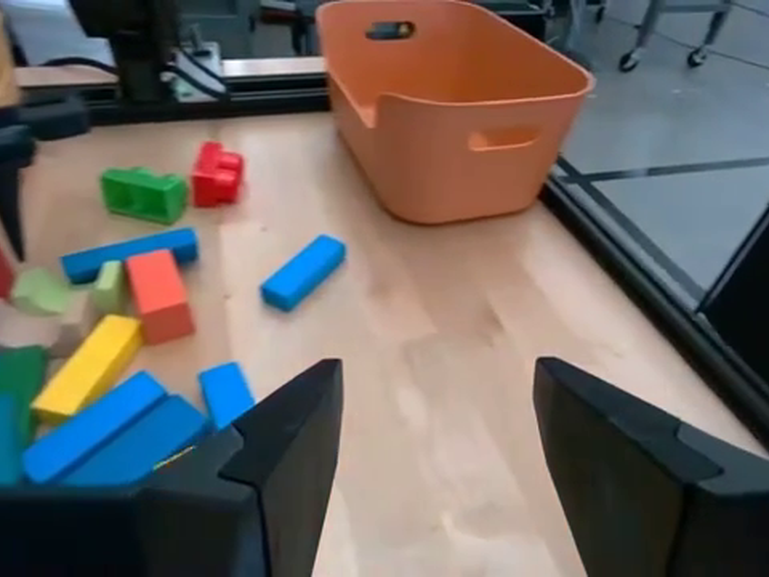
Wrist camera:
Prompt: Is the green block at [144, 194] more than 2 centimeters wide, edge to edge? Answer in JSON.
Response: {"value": true}

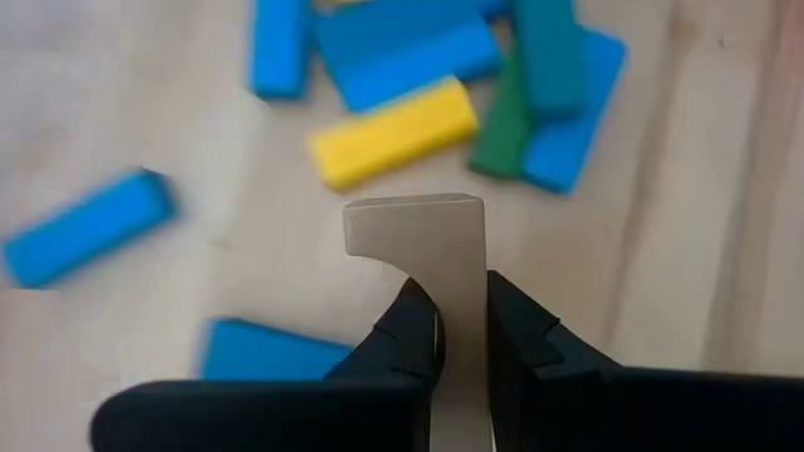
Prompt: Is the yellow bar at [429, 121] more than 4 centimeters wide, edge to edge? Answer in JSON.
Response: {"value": false}

